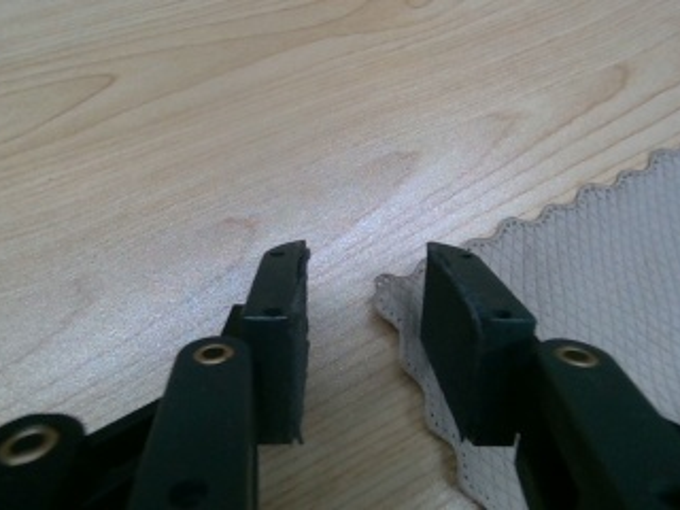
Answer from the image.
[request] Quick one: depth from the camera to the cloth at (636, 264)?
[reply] 127 mm, roughly.
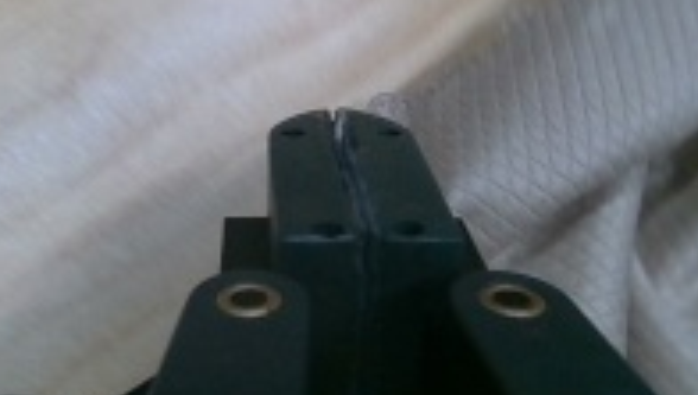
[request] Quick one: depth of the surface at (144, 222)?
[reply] 122 mm, roughly.
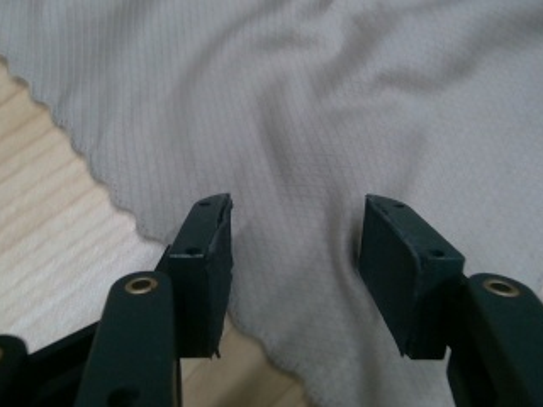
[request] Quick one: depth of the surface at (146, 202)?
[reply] 116 mm, roughly.
